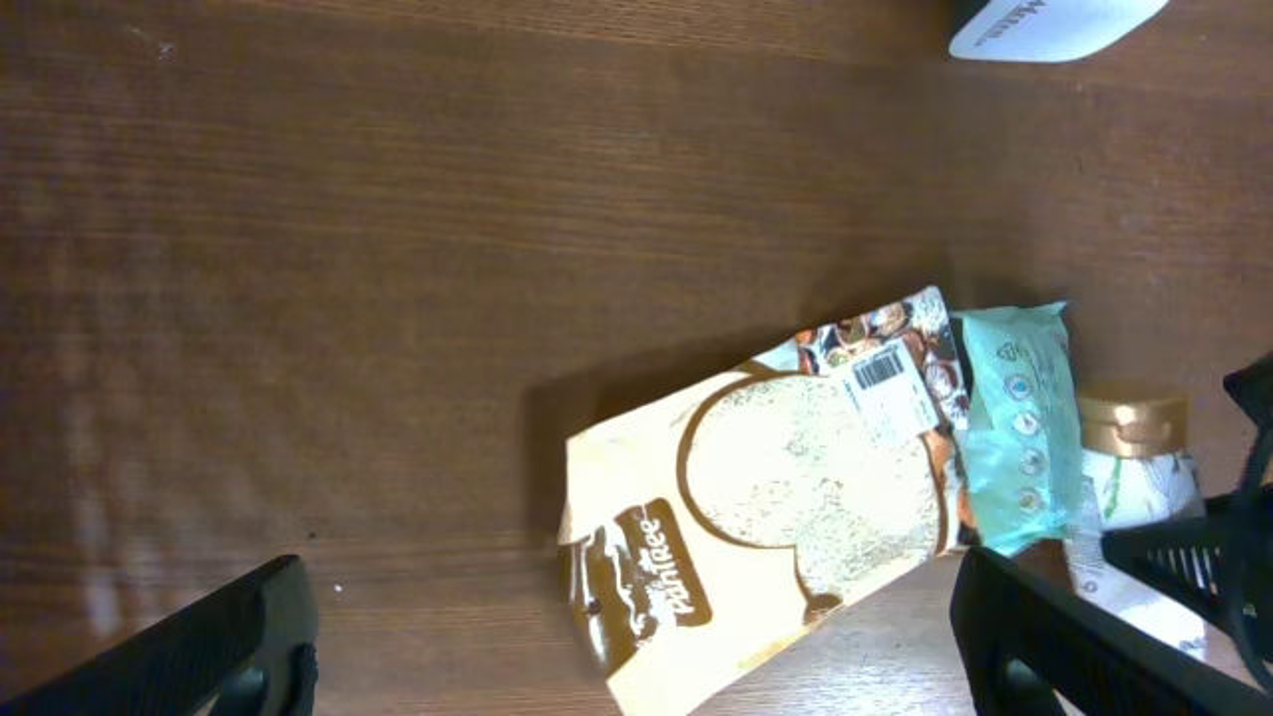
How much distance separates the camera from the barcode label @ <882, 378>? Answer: 13.1 inches
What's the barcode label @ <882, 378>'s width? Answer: 1.4 inches
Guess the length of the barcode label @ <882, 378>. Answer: 2.0 inches
